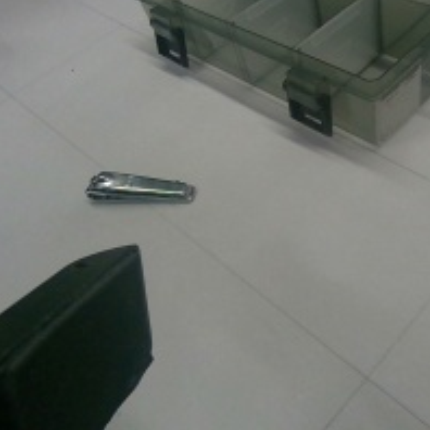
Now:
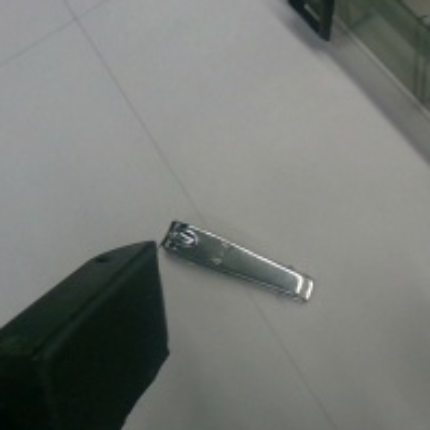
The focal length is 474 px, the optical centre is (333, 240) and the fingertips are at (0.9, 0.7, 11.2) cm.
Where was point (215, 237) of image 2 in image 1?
[122, 175]
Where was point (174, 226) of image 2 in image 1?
[94, 178]
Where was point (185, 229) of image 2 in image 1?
[101, 176]
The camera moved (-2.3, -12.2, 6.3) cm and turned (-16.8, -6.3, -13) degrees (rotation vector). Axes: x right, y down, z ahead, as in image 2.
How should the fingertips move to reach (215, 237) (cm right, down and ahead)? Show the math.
In image 1: (122, 175)
Lens distortion: small
Corrected for the turn = (122, 175) rotated by (16.8, 6.3, 13) degrees = (201, -15)
Shift in y = -15 - 237 = -252 px
Pixels from centre = -15 - 240 = -255 px
Depth = (focal length * move down - pixels from centre * move ahead) / shift = (474 * (-12.2) - (-255) * 6.3) / (-252) = (-5782.8 - (-1606.5)) / (-252) = -4176.3 / (-252) = 16.6 cm
Right of the camera = (x - centre x) * depth / focal length = (215 - 333) * 16.6 / 474 = -4.1 cm
Down from the camera = (y - centre y) * depth / focal length = (237 - 240) * 16.6 / 474 = -0.1 cm
From the fingertips = (right, down, depth) - fingertips = (-4.1, -0.1, 16.6) - (0.9, 0.7, 11.2) = (-5.0, -0.8, 5.4) cm
Between the fingers? no
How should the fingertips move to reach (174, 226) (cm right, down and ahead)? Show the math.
In image 1: (94, 178)
Lens distortion: small
Corrected for the turn = (94, 178) rotated by (16.8, 6.3, 13) degrees = (173, -17)
Shift in y = -17 - 226 = -243 px
Pixels from centre = -17 - 240 = -257 px
Depth = (focal length * move down - pixels from centre * move ahead) / shift = (474 * (-12.2) - (-257) * 6.3) / (-243) = (-5782.8 - (-1619.1)) / (-243) = -4163.7 / (-243) = 17.1 cm
Right of the camera = (x - centre x) * depth / focal length = (174 - 333) * 17.1 / 474 = -5.7 cm
Down from the camera = (y - centre y) * depth / focal length = (226 - 240) * 17.1 / 474 = -0.5 cm
From the fingertips = (right, down, depth) - fingertips = (-5.7, -0.5, 17.1) - (0.9, 0.7, 11.2) = (-6.6, -1.2, 5.9) cm
Between the fingers? no
